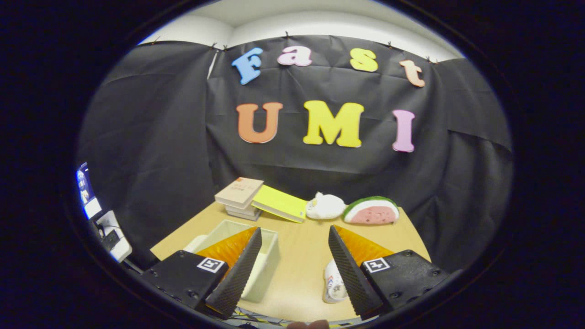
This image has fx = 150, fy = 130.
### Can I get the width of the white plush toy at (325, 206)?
About 18.7 centimeters across.

